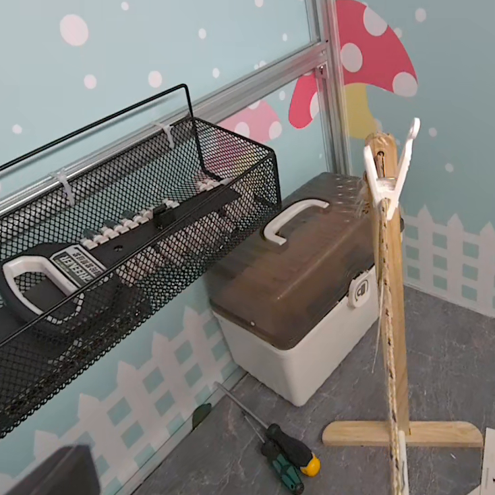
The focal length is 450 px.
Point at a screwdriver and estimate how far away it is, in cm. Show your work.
Position in the image: (280, 462)
Edge pixels: (248, 418), (301, 493)
Size in the image = sqrt((301 - 248)^2 + (493 - 418)^2) = 92 px
Actual size ≈ 14.1 cm
Distance from the camera = focal length * actual size / size in the image = 450 * 14.1 / 92 = 69.0 cm
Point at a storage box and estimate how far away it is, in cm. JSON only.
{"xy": [293, 286], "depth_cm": 62.1}
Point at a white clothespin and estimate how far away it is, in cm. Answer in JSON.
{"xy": [388, 187], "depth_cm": 32.8}
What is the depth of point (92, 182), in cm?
50.9
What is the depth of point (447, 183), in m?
0.784
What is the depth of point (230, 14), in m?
0.659
